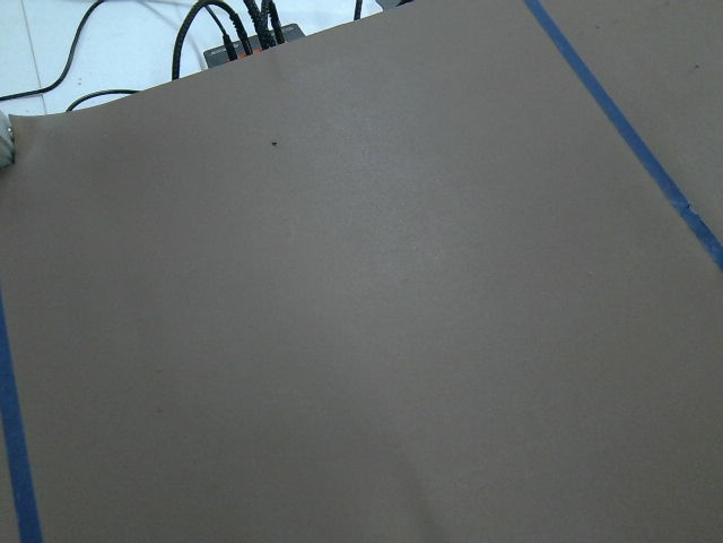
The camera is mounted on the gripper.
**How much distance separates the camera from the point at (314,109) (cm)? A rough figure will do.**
35

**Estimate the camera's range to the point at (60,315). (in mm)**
299

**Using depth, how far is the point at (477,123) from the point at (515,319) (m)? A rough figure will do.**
0.14

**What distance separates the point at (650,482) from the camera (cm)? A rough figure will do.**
26

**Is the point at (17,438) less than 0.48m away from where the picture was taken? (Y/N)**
Y

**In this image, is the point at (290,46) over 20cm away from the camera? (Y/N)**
Y

